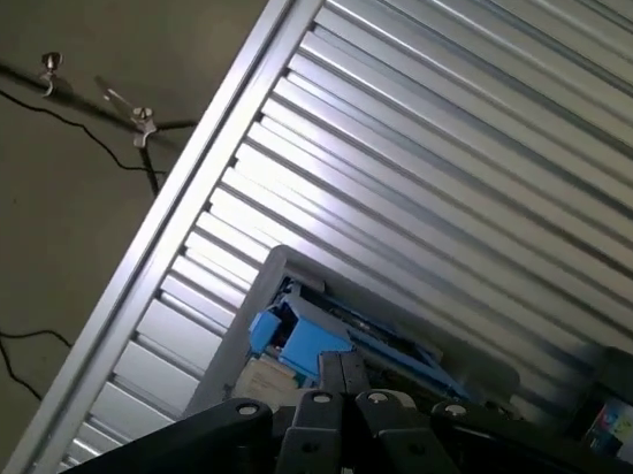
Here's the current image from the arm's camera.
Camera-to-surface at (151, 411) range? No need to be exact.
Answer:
Roughly 0.36 metres.
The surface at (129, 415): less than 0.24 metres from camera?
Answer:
No.
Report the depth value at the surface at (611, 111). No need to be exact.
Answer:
Roughly 0.35 metres.
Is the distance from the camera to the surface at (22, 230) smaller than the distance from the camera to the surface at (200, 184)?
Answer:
No.
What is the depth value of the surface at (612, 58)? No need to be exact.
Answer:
Roughly 0.35 metres.
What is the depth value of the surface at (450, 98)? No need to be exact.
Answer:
Roughly 0.35 metres.
